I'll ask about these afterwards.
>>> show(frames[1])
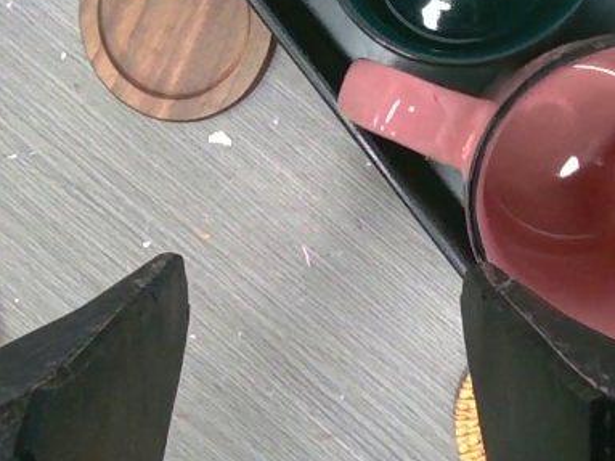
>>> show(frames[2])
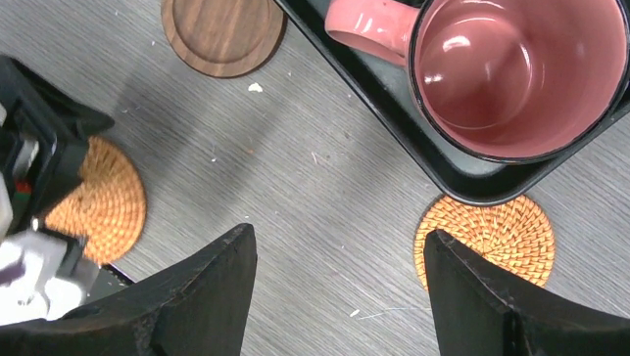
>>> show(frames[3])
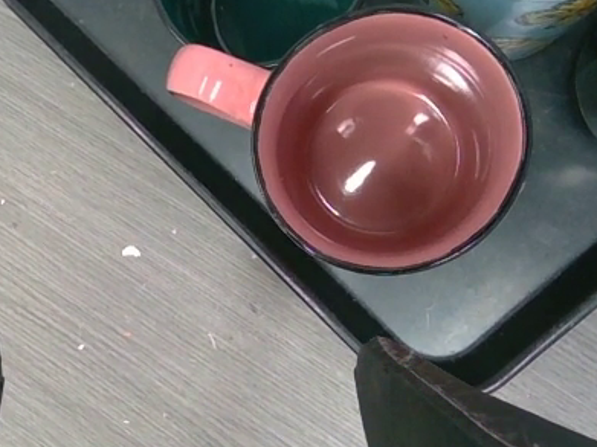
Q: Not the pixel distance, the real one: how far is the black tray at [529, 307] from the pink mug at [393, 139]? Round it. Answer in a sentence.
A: Going straight from the black tray at [529, 307] to the pink mug at [393, 139] covers 5 inches.
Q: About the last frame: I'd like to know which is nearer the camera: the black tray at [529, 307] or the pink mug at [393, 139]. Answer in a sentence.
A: The black tray at [529, 307] and the pink mug at [393, 139] differ in depth, and the closer of them is the pink mug.
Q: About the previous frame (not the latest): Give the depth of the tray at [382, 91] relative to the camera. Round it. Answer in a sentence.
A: The z-distance from the camera to the tray at [382, 91] is 11 inches.
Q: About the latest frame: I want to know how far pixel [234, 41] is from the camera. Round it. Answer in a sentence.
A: In camera coordinates, pixel [234, 41] has a depth of 13 inches.
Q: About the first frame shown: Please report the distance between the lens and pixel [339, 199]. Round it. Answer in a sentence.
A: Pixel [339, 199] is at a depth of 12 inches.
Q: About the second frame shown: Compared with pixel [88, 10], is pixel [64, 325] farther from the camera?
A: No
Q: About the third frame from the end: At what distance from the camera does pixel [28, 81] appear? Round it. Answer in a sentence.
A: The distance from the camera to pixel [28, 81] is 13 inches.
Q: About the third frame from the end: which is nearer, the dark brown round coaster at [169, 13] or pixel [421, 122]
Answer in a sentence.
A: From the camera's viewpoint, the closer of the dark brown round coaster at [169, 13] and pixel [421, 122] is pixel [421, 122].
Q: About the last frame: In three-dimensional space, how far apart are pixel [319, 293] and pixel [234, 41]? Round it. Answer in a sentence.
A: The Euclidean distance from pixel [319, 293] to pixel [234, 41] measures 5 inches.
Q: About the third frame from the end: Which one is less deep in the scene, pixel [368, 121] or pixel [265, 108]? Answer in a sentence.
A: From the camera's viewpoint, the closer of pixel [368, 121] and pixel [265, 108] is pixel [368, 121].
